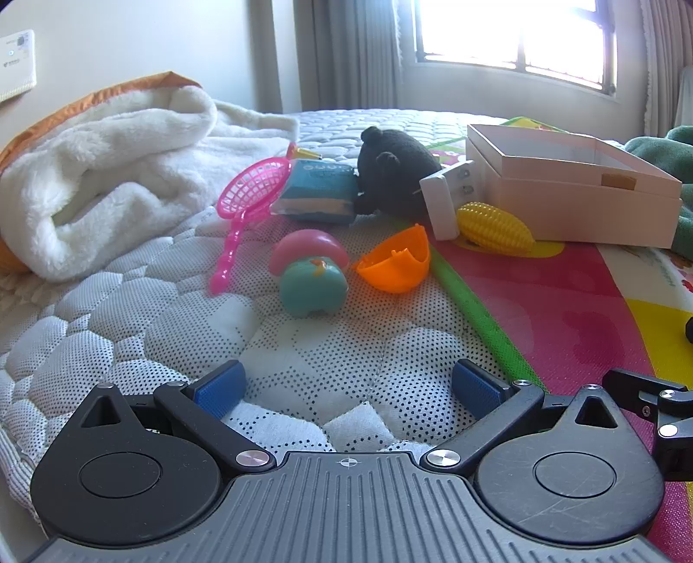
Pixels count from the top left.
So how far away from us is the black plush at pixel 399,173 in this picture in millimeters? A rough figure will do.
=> 234
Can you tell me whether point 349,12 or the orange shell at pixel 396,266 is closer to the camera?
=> orange shell at pixel 396,266
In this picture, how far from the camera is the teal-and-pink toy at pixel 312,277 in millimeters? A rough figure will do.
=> 175
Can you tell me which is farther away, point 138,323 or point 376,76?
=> point 376,76
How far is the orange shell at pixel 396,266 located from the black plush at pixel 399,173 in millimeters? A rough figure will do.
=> 93
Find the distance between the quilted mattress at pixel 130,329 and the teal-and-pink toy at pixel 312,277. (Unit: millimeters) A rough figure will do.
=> 128
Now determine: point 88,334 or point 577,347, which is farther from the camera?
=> point 88,334
